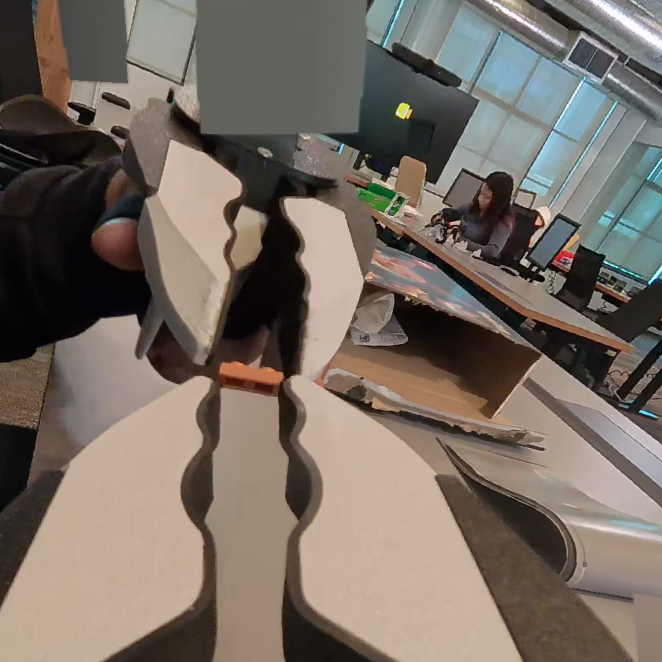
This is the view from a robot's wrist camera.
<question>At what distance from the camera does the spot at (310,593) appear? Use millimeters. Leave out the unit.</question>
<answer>69</answer>
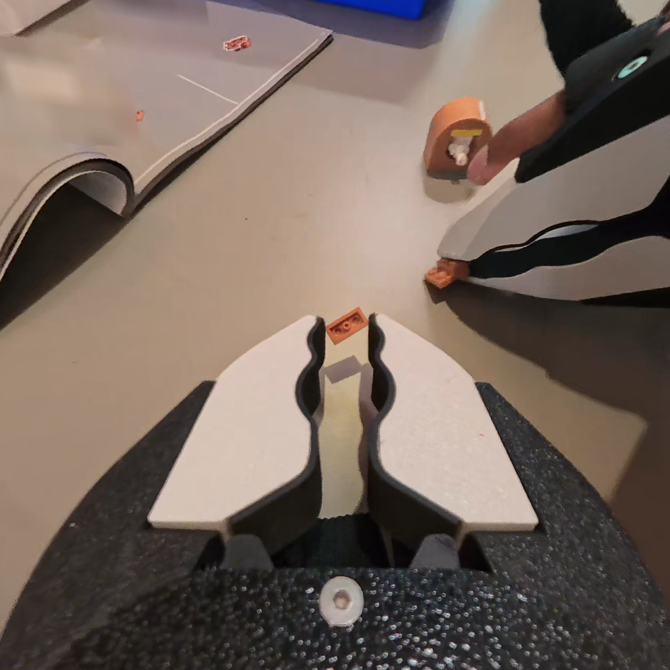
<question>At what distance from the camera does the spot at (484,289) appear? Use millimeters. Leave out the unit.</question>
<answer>184</answer>
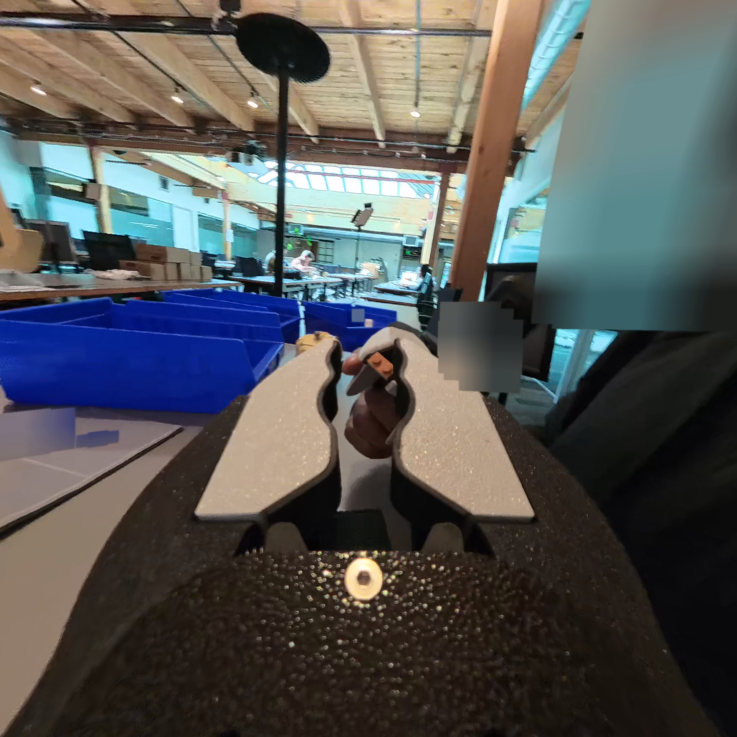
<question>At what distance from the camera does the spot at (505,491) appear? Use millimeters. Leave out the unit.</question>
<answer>67</answer>
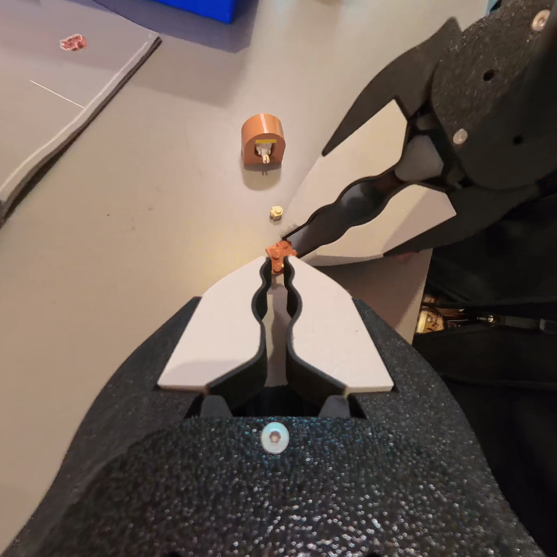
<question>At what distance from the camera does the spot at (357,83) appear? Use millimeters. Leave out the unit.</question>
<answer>232</answer>
